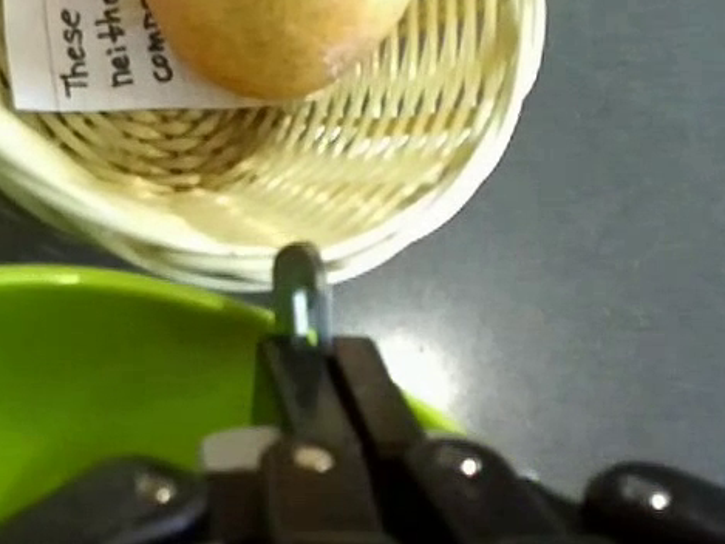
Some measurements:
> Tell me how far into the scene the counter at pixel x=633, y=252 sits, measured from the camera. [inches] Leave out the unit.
12.3
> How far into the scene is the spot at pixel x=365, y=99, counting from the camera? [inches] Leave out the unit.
10.7
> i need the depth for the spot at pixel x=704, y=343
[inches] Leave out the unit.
12.1
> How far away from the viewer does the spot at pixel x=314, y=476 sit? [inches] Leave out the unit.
4.9
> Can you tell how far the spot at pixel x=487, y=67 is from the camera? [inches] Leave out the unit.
10.3
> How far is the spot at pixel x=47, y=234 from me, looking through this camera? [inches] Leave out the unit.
9.9
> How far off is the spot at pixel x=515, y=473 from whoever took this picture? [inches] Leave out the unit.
5.2
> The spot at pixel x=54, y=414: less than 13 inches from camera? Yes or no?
yes
